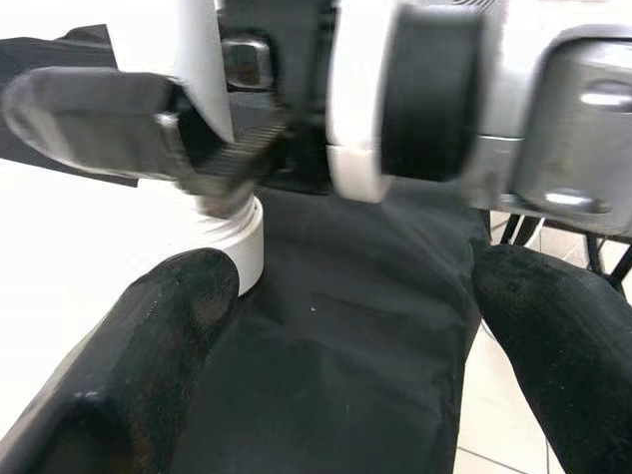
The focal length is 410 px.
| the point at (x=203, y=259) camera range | 8.7 cm |
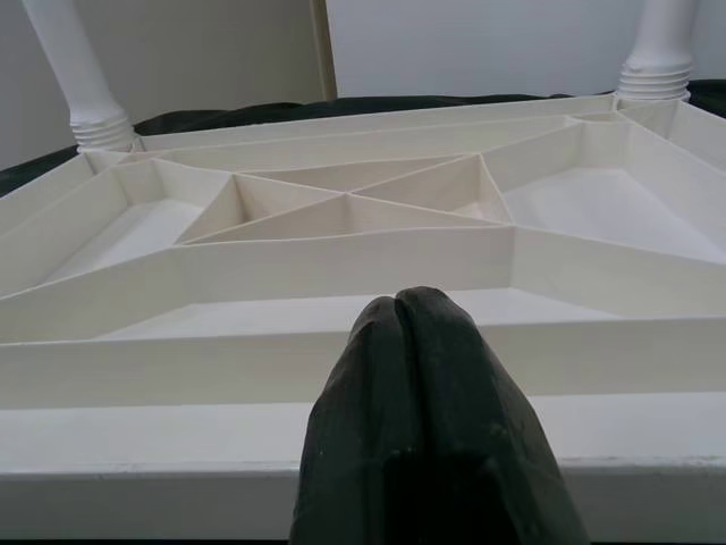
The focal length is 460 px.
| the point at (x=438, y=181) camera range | 26.0 cm |
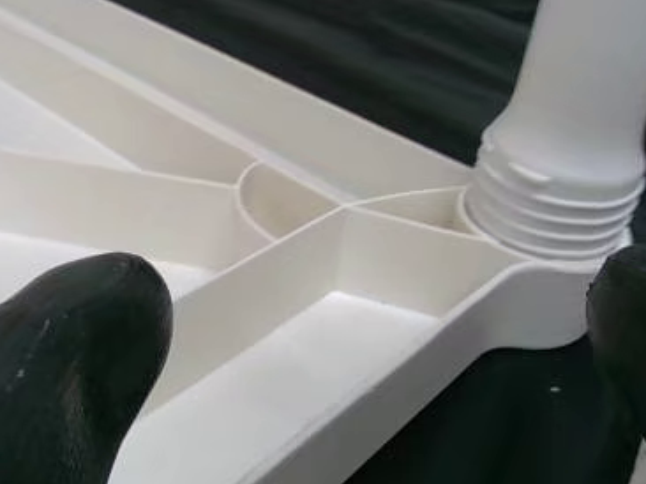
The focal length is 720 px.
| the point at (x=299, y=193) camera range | 23.6 cm |
